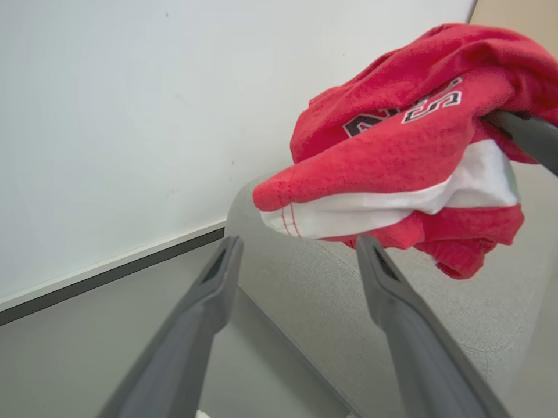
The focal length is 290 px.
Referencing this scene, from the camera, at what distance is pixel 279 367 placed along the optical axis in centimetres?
59.1

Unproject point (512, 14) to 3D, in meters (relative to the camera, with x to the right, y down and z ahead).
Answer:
(0.968, -0.811, 1.111)

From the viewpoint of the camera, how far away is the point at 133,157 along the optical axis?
25.49 inches

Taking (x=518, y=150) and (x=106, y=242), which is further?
(x=106, y=242)

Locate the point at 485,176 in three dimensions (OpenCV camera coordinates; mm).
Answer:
(111, -18, 146)

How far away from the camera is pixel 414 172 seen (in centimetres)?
13.3

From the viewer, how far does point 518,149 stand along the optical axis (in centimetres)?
14.7

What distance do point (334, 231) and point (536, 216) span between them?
584mm

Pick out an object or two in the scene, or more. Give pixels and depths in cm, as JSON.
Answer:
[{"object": "jersey", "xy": [413, 145], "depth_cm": 13.1}]

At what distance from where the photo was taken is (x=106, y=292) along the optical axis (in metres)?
0.72

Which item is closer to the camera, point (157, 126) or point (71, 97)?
point (71, 97)

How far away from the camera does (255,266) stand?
54.1 centimetres

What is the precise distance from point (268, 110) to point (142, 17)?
1.227 feet

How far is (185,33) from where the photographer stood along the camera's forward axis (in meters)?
0.60

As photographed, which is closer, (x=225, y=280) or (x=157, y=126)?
(x=225, y=280)

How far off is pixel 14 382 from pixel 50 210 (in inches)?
13.40

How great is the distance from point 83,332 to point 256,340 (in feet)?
1.26

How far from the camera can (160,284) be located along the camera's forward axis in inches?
29.86
